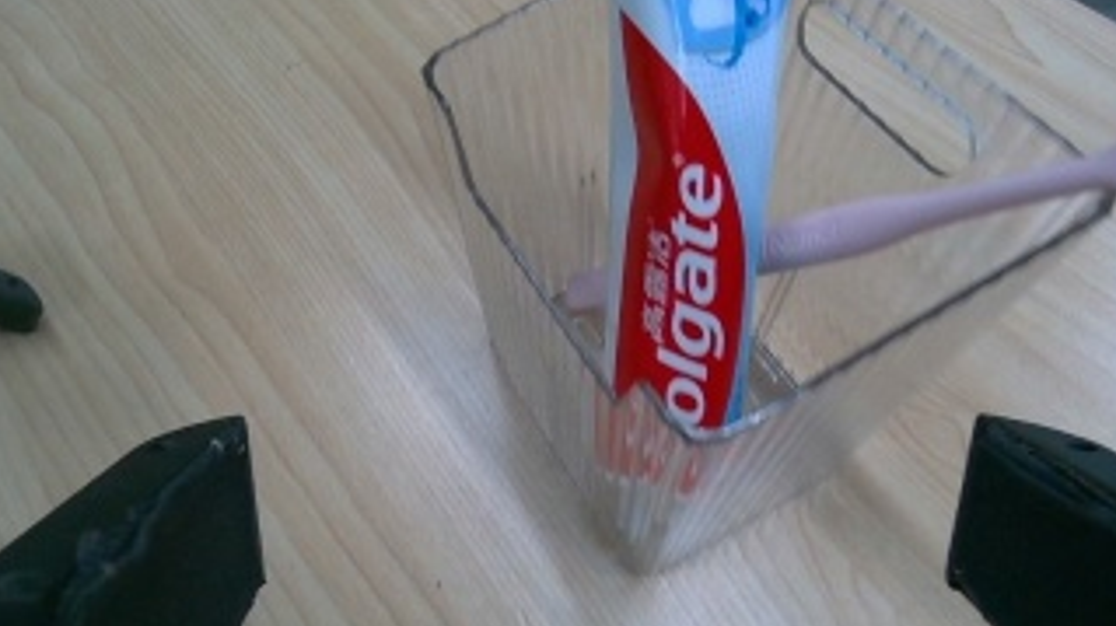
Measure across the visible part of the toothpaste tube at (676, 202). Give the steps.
Physical size ≈ 3.5 cm
Edges: (609, 201), (763, 205)
Size in pixels = sqrt((763 - 609)^2 + (205 - 201)^2) = 154 px
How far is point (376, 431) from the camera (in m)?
0.24
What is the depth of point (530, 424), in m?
0.24
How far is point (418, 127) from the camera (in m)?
0.31
